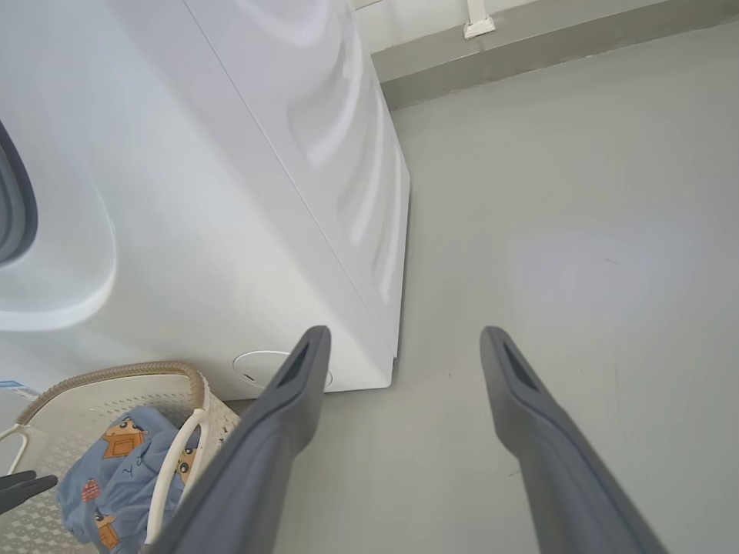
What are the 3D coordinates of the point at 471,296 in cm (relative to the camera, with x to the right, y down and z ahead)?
(12.9, 2.5, 47.1)

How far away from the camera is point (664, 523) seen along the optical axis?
264mm

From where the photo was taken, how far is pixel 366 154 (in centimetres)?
45.0

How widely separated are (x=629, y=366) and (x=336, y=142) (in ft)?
1.15

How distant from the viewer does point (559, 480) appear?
0.203 ft

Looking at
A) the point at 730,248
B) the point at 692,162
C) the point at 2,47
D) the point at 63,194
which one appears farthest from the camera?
the point at 692,162

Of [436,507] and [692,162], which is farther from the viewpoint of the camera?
[692,162]

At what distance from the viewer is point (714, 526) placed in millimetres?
250

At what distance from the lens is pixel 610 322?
1.249 feet

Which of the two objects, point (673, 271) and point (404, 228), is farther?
point (404, 228)

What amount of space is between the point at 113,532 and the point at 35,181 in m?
0.28

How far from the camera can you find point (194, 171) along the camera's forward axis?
0.714ft

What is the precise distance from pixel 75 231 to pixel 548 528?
0.35 m

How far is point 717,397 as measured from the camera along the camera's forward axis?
0.30m

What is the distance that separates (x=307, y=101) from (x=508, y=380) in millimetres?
297

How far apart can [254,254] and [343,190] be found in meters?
0.13

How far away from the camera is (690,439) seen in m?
0.29

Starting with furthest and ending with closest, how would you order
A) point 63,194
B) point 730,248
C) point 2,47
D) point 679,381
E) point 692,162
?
point 692,162, point 730,248, point 679,381, point 63,194, point 2,47

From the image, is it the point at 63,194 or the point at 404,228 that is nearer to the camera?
the point at 63,194

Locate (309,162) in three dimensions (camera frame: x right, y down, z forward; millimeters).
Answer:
(-46, -89, 303)

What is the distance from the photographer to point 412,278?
53.0 cm

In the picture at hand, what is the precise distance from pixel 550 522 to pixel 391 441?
0.35 m

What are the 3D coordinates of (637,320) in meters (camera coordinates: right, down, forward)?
(0.275, 0.045, 0.370)
